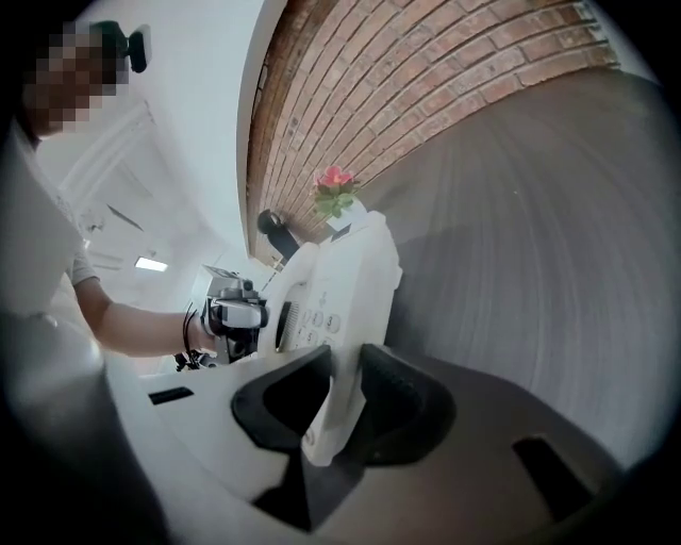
From the camera's point of view, which is nearer: point (x=374, y=316) or point (x=384, y=166)?
[a] point (x=374, y=316)
[b] point (x=384, y=166)
[a]
distance point (x=374, y=316) and point (x=354, y=215)
[a] 25.8 centimetres
[b] 8.1 centimetres
[c] 14.5 centimetres
[d] 4.6 centimetres
[a]
How far into the scene is point (x=354, y=215), counting from the camera?
[a] 33.2 centimetres
[b] 48.3 centimetres
[a]
Estimate depth: point (x=436, y=311).
[a] 5.7 centimetres
[b] 2.8 centimetres
[c] 1.4 centimetres
[d] 11.5 centimetres
[d]
Camera distance of point (x=443, y=314)?
[a] 24.0 centimetres
[b] 10.9 centimetres
[c] 2.3 centimetres
[d] 5.0 centimetres
[b]
Say the depth of point (x=285, y=215).
[a] 348.0 centimetres
[b] 82.5 centimetres
[c] 133.3 centimetres
[d] 215.4 centimetres
[c]
Please report the distance between the lens and point (x=208, y=224).
[a] 286.8 centimetres
[b] 167.2 centimetres
[a]
